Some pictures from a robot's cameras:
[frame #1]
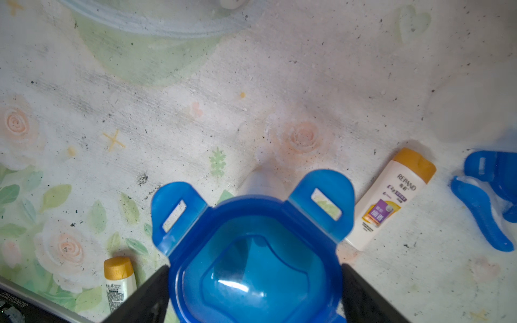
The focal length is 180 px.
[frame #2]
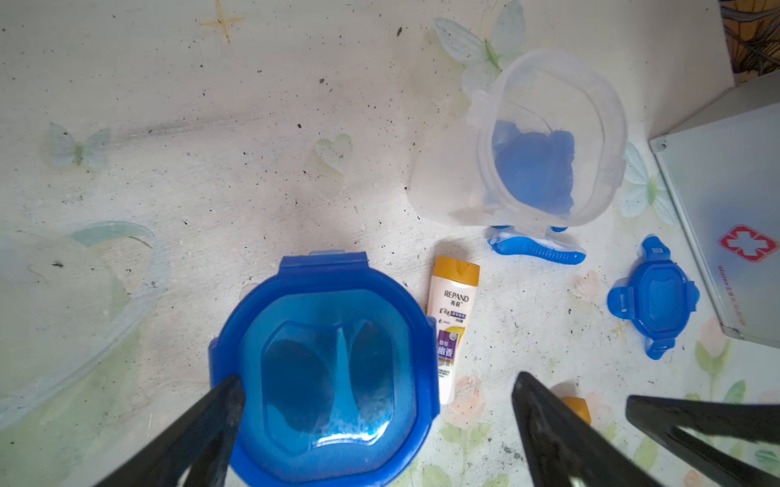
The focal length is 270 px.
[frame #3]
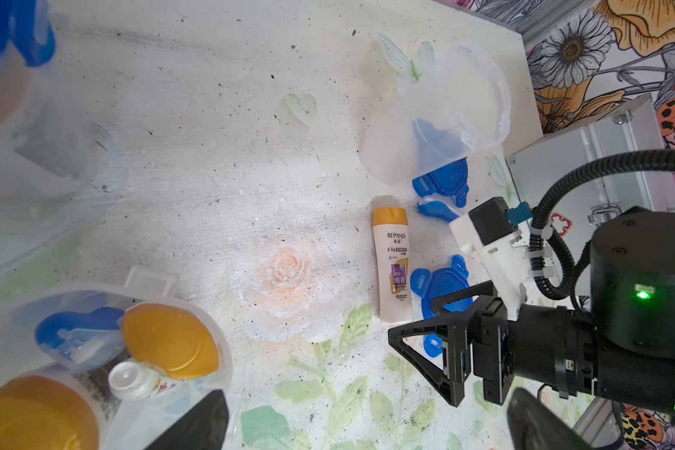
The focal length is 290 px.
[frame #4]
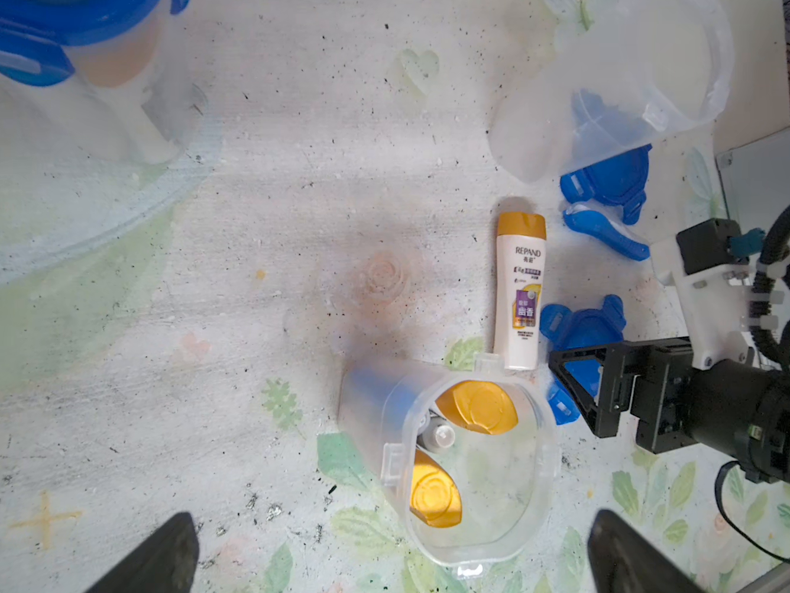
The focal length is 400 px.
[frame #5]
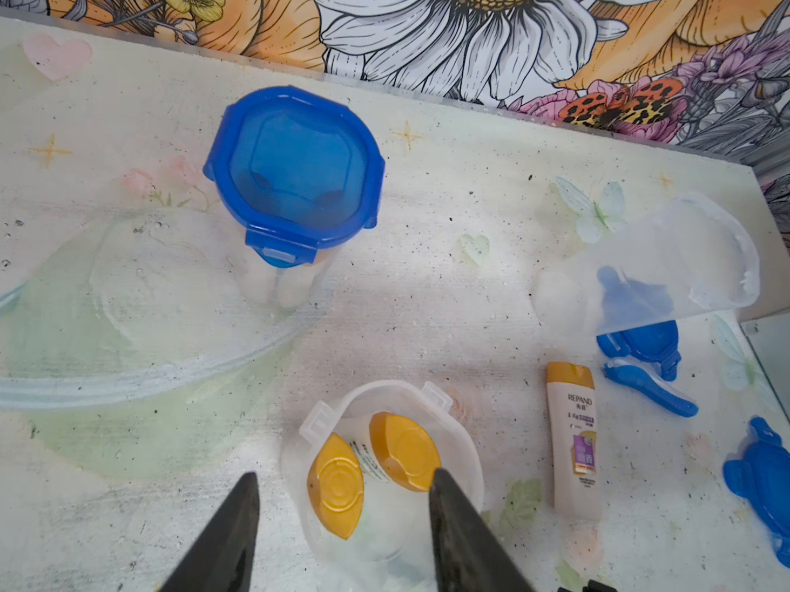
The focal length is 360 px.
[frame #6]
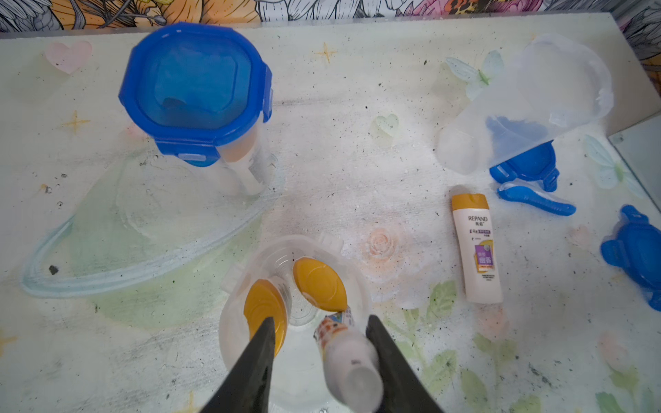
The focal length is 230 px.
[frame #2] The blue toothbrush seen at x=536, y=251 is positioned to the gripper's right.
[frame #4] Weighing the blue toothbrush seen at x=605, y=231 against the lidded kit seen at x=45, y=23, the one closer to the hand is the lidded kit.
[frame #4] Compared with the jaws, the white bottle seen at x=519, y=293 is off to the right.
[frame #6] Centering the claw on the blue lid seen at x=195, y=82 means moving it 84 mm left and 84 mm up.
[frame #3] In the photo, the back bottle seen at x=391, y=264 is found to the right of the gripper.
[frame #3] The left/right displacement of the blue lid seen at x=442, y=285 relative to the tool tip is 90 mm right.
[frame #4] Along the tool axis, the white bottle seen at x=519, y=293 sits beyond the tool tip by 226 mm.
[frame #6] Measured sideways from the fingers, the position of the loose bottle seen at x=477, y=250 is 176 mm right.
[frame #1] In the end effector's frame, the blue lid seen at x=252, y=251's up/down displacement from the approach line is 18 mm up.
